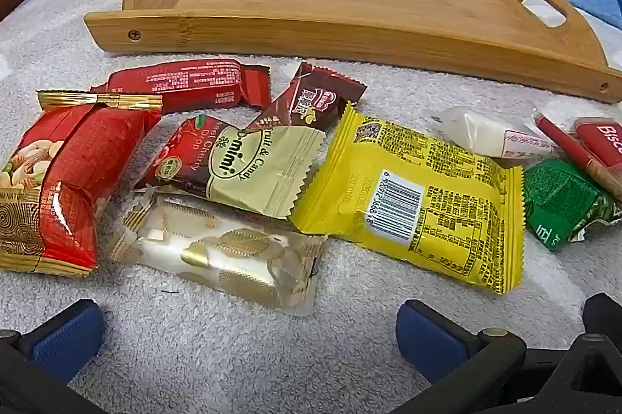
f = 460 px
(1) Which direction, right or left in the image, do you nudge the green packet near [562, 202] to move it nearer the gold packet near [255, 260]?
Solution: left
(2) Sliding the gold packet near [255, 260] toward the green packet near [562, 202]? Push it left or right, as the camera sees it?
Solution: right
